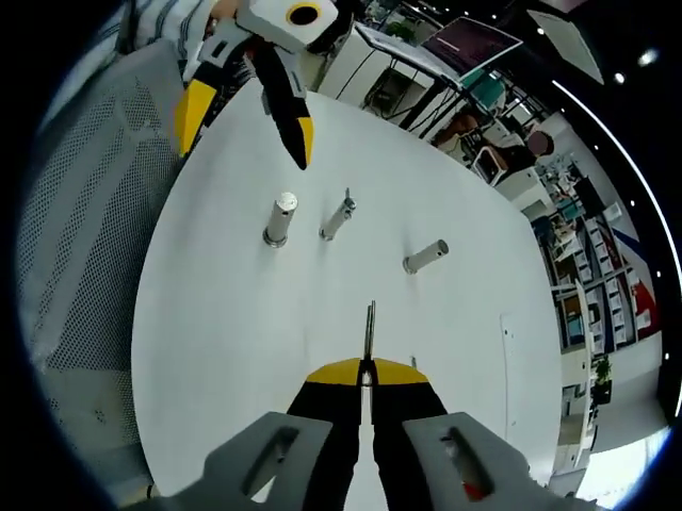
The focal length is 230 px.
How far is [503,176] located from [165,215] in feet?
12.200

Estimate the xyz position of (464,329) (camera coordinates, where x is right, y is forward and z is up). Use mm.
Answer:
(170, 315, -109)

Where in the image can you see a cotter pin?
[370, 324]

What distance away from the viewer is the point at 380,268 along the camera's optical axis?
0.279 meters

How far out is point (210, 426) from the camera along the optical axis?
12.5 centimetres

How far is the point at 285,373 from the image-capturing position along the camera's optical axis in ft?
0.594

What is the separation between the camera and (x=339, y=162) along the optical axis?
32.1 centimetres

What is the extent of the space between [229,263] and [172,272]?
0.202ft

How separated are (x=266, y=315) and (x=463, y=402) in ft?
0.980

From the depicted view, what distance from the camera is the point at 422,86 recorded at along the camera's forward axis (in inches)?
56.98

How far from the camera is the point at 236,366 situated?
162mm

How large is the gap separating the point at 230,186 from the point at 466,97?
5.892ft

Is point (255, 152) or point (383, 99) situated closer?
point (255, 152)

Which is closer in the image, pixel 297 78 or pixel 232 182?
pixel 297 78

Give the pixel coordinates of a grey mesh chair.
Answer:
[63, 266]

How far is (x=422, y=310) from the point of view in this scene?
0.287 meters

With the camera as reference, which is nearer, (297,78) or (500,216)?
(297,78)

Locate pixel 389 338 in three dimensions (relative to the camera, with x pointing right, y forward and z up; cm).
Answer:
(3.9, 24.7, -8.9)

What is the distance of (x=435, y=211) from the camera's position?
0.392 meters
